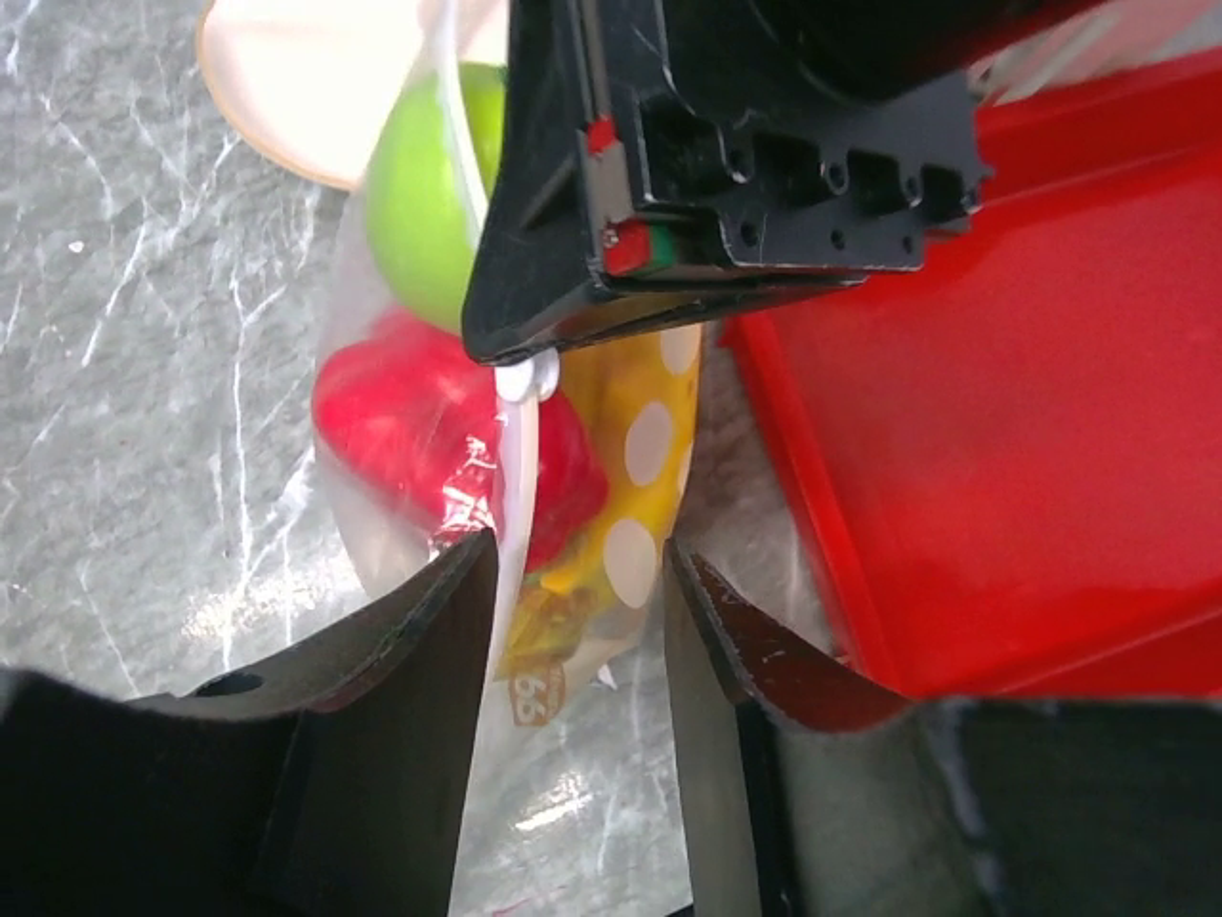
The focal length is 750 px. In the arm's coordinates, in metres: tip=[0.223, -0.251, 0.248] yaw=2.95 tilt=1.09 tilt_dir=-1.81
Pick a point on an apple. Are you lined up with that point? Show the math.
Apple: pixel (417, 237)
Where the gripper would land, going straight down: (565, 575)
Error right in the image ~ -0.042 m
Error up in the image ~ 0.085 m
Image right, in the arm's axes = (cos(yaw), sin(yaw)) = (cos(2.95), sin(2.95)) = (-0.982, 0.190)
Image up, in the arm's axes = (-sin(yaw), cos(yaw)) = (-0.190, -0.982)
Move = error right * image right + error up * image up = -0.042 * (-0.982, 0.190) + 0.085 * (-0.190, -0.982) = (0.025, -0.091) m
Goal = tip + move = (0.223, -0.251) + (0.025, -0.091) = (0.248, -0.342) m
Length of the move = sqrt(0.025**2 + (-0.091)**2) = 0.094 m
Lined up (within 0.02 m)? 0.094 >= 0.02, so no
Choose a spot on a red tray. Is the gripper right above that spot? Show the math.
Red tray: pixel (990, 425)
Where the gripper would land, going straight down: (565, 575)
Error right in the image ~ 0.233 m
Error up in the image ~ 0.092 m
Image right, in the arm's axes = (cos(yaw), sin(yaw)) = (cos(2.95), sin(2.95)) = (-0.982, 0.190)
Image up, in the arm's axes = (-sin(yaw), cos(yaw)) = (-0.190, -0.982)
Move = error right * image right + error up * image up = 0.233 * (-0.982, 0.190) + 0.092 * (-0.190, -0.982) = (-0.246, -0.046) m
Goal = tip + move = (0.223, -0.251) + (-0.246, -0.046) = (-0.023, -0.297) m
Length of the move = sqrt((-0.246)**2 + (-0.046)**2) = 0.250 m
Lined up (within 0.02 m)? 0.250 >= 0.02, so no
